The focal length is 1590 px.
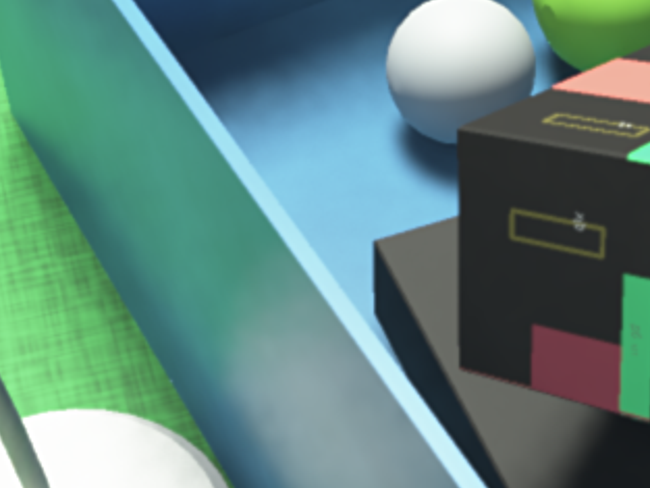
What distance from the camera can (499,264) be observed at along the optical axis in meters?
0.399

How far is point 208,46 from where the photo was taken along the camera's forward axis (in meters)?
0.659

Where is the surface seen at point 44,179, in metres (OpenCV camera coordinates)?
(-0.108, -0.025, 0.613)

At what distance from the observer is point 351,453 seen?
373mm

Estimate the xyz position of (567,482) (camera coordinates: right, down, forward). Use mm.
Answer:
(71, 70, 463)

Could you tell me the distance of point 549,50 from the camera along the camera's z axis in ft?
2.135

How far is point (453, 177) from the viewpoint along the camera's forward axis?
1.979ft

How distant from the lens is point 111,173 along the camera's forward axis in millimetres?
504

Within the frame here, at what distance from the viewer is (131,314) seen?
22.23 inches

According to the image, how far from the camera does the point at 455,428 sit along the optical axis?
19.58 inches

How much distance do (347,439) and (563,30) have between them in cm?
28.2
